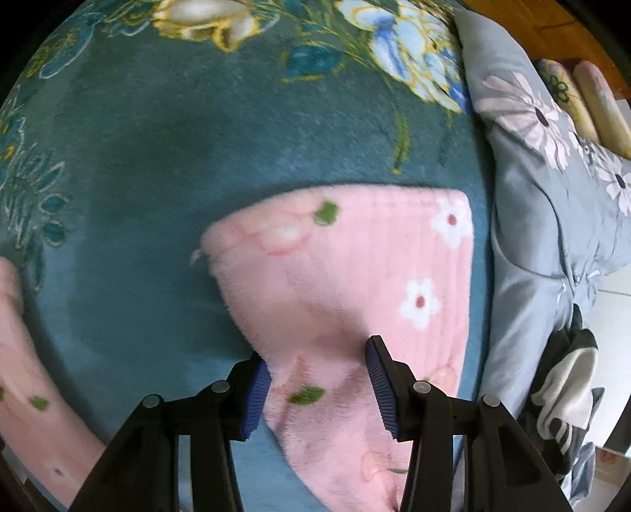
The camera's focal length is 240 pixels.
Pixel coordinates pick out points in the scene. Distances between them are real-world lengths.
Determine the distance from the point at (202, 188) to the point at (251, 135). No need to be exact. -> 4 cm
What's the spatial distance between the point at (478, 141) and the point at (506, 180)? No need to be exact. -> 5 cm
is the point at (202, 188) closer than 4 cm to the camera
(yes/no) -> no
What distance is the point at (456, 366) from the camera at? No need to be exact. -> 16 cm
